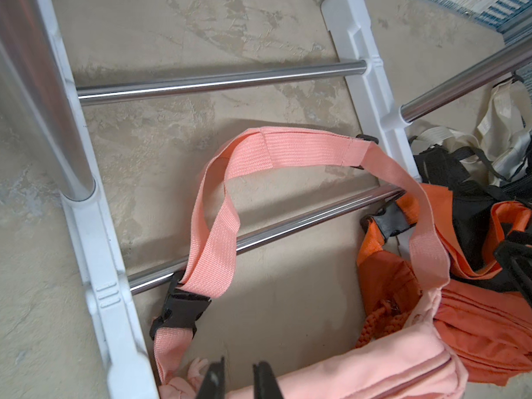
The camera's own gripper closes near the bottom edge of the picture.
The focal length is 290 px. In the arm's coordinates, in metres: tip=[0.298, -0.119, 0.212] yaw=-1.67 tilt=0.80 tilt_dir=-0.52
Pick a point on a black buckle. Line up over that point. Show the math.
Black buckle: at (185, 305)
Going straight down, the gripper lands at: (165, 326)
Gap right in the image ≈ 0.014 m
Gap up in the image ≈ 0.015 m
Image right, in the arm's axes = (cos(yaw), sin(yaw)) = (cos(-1.67), sin(-1.67)) = (-0.099, -0.995)
Image up, in the arm's axes = (-sin(yaw), cos(yaw)) = (0.995, -0.099)
Move = gap right × image right + gap up × image up = 0.014 × (-0.099, -0.995) + 0.015 × (0.995, -0.099) = (0.014, -0.015) m
Goal = tip + move = (0.298, -0.119) + (0.014, -0.015) = (0.312, -0.134) m
Length of the move = √(0.014² + (-0.015)²) = 0.021 m
Lined up before the move (within 0.02 m)? 0.021 ≥ 0.02, so no
